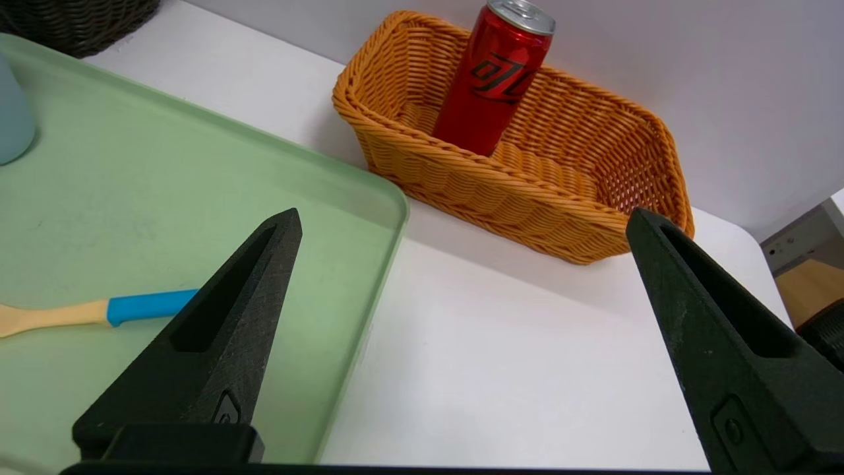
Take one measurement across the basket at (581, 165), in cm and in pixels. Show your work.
Real size ≈ 29.2 cm
Edges: (342, 72), (692, 223)
Size in pixels = √((692 - 342)² + (223 - 72)²) = 381 px
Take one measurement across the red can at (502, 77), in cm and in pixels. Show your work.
Real size ≈ 5.2 cm
Edges: (461, 61), (526, 87)
Size in pixels = √((526 - 461)² + (87 - 61)²) = 70 px
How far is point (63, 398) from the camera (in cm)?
22.0
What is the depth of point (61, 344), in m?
0.234
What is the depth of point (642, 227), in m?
0.111
